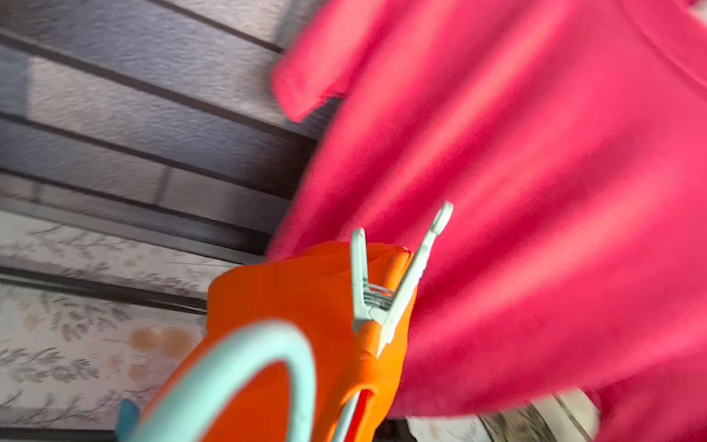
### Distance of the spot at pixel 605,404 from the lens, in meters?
0.379m

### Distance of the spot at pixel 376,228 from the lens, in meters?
0.459m

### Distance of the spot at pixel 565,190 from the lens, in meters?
0.359m

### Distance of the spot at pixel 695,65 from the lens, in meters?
0.298m

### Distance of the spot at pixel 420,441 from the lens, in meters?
0.643m

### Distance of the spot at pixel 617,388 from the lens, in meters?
0.369m

